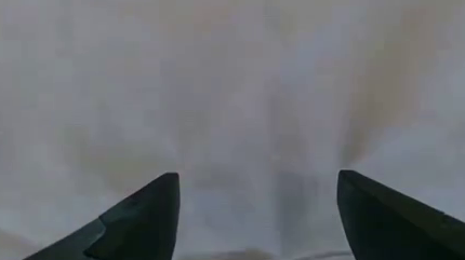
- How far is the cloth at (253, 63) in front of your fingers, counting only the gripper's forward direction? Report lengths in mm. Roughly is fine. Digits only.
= 18
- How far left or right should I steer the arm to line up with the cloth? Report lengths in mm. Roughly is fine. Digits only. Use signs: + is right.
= -2
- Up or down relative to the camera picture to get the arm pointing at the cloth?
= up
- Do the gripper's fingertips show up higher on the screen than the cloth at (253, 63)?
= no
